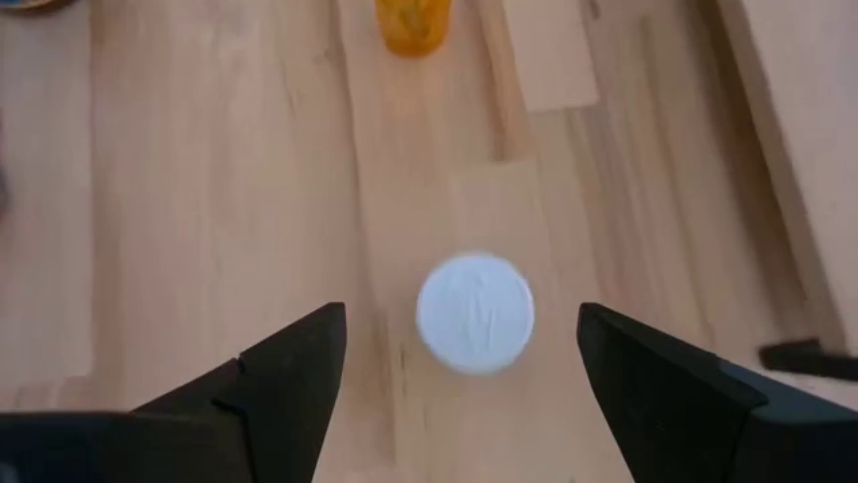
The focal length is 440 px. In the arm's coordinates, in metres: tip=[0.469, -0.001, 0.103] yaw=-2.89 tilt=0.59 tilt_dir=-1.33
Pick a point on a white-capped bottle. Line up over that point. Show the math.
White-capped bottle: at (475, 313)
Where the gripper would land: (457, 324)
Gap right in the image ≈ 0.006 m
Gap up in the image ≈ 0.004 m
Image right, in the arm's axes = (cos(yaw), sin(yaw)) = (cos(-2.89), sin(-2.89)) = (-0.969, -0.249)
Image up, in the arm's axes = (-sin(yaw), cos(yaw)) = (0.249, -0.969)
Move = gap right * image right + gap up * image up = 0.006 * (-0.969, -0.249) + 0.004 * (0.249, -0.969) = (-0.005, -0.005) m
Goal = tip + move = (0.469, -0.001) + (-0.005, -0.005) = (0.464, -0.006) m
Distance to move = sqrt((-0.005)^2 + (-0.005)^2) = 0.007 m
Lined up already (within 0.02 m)? 0.007 < 0.02, so yes
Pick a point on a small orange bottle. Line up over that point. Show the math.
Small orange bottle: at (412, 24)
Where the gripper would land: (457, 324)
Gap right in the image ≈ -0.016 m
Gap up in the image ≈ 0.146 m
Image right, in the arm's axes = (cos(yaw), sin(yaw)) = (cos(-2.89), sin(-2.89)) = (-0.969, -0.249)
Image up, in the arm's axes = (-sin(yaw), cos(yaw)) = (0.249, -0.969)
Move = gap right * image right + gap up * image up = -0.016 * (-0.969, -0.249) + 0.146 * (0.249, -0.969) = (0.052, -0.137) m
Goal = tip + move = (0.469, -0.001) + (0.052, -0.137) = (0.521, -0.138) m
Distance to move = sqrt(0.052^2 + (-0.137)^2) = 0.147 m
Lined up already (within 0.02 m)? 0.147 >= 0.02, so no
